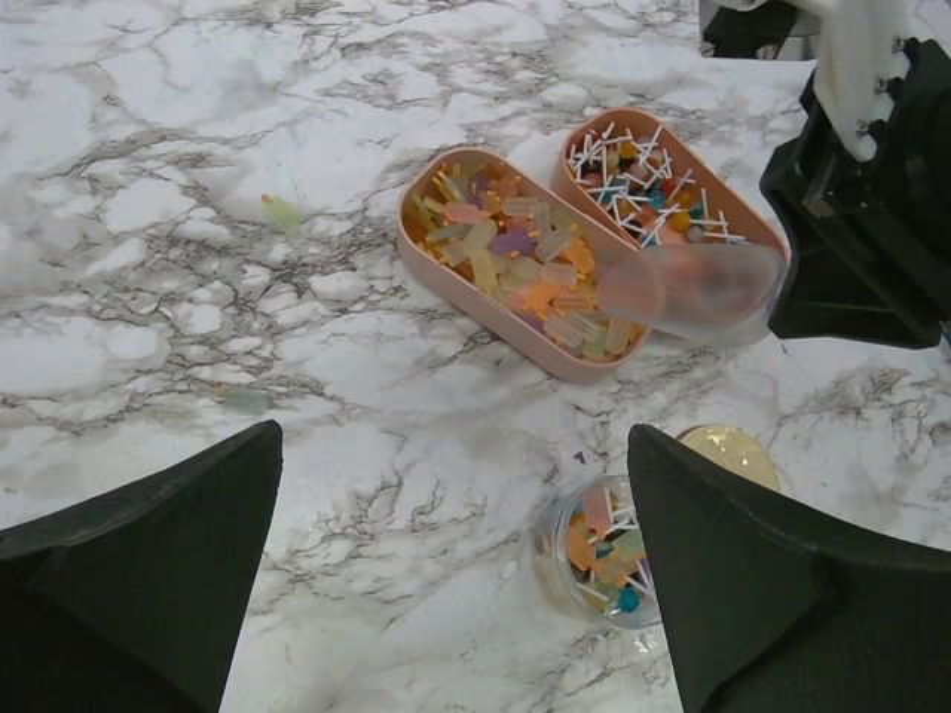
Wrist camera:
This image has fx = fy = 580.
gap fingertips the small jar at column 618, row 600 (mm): 253
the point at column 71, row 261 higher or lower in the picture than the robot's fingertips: higher
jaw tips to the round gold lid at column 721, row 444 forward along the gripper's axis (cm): 13.5
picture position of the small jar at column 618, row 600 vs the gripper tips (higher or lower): lower
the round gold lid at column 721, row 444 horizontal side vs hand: right
